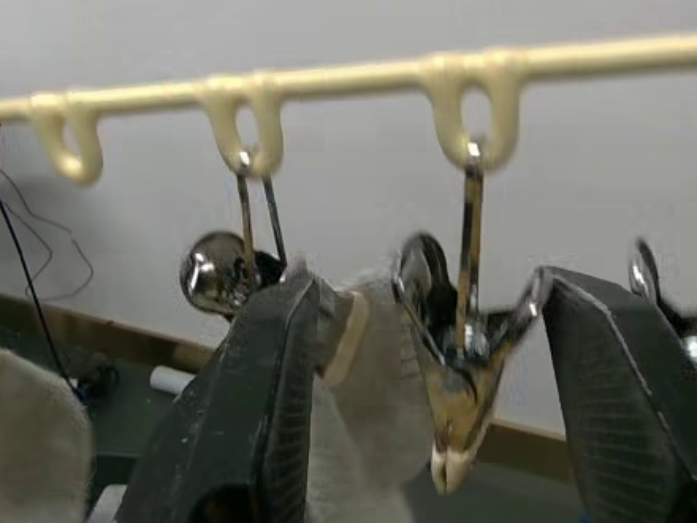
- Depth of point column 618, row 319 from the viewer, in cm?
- It's roughly 7.8 centimeters from the lens.
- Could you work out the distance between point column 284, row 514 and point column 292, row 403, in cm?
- roughly 1.2 centimeters
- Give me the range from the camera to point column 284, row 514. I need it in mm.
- 69 millimeters or so.
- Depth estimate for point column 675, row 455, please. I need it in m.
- 0.061 meters.
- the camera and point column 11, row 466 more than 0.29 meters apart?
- no
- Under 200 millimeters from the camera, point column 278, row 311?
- yes
